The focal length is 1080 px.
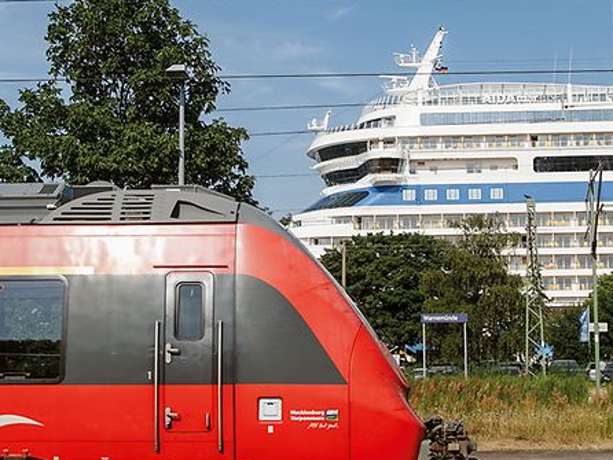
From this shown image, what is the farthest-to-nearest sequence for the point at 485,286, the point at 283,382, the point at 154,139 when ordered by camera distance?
1. the point at 485,286
2. the point at 154,139
3. the point at 283,382

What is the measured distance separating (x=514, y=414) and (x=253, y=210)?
11.5m

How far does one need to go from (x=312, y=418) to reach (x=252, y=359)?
85cm

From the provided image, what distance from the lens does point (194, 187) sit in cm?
1197

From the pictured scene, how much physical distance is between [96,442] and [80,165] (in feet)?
60.2

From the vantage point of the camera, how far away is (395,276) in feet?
246

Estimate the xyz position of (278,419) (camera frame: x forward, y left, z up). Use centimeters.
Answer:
(1096, 28, -191)

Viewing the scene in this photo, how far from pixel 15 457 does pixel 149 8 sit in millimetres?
20949

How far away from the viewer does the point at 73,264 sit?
11294 millimetres

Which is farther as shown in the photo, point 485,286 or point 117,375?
point 485,286

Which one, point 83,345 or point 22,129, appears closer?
point 83,345

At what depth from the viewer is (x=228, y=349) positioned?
11.0 metres

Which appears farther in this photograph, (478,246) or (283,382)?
(478,246)

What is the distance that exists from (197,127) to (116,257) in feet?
60.8

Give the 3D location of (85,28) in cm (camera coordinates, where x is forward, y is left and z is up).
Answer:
(3023, 622, 570)

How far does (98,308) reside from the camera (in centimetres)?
1117

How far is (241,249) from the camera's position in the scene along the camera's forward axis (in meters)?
11.2

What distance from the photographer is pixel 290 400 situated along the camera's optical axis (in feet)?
36.0

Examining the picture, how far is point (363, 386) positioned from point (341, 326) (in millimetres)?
648

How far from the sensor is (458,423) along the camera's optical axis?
11.9m

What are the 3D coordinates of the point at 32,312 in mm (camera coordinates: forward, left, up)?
(11255, 2854, -856)

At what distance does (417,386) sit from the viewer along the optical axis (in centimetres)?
2252

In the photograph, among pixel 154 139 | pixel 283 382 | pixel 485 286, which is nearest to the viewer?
pixel 283 382
